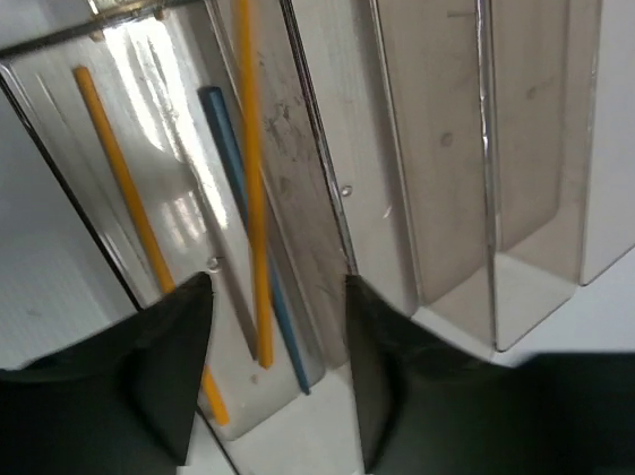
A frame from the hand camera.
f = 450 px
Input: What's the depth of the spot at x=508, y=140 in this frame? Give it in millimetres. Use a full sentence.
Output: In this image, the depth of the spot at x=508, y=140 is roughly 296 mm.
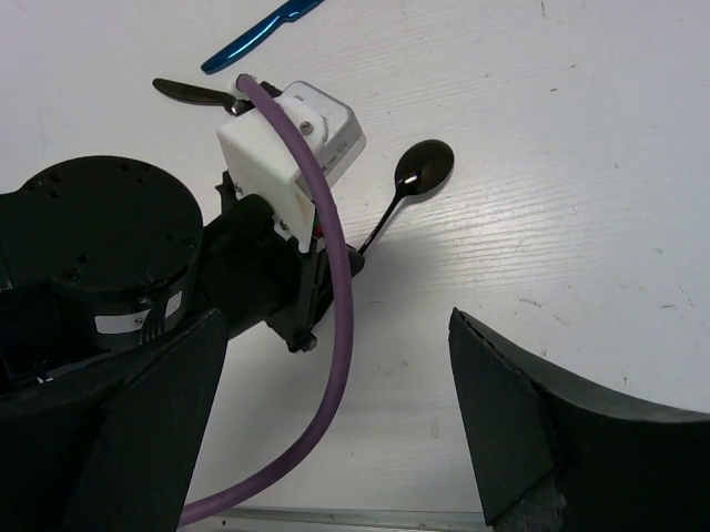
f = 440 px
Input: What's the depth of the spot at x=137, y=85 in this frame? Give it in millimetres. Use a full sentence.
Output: In this image, the depth of the spot at x=137, y=85 is roughly 461 mm.
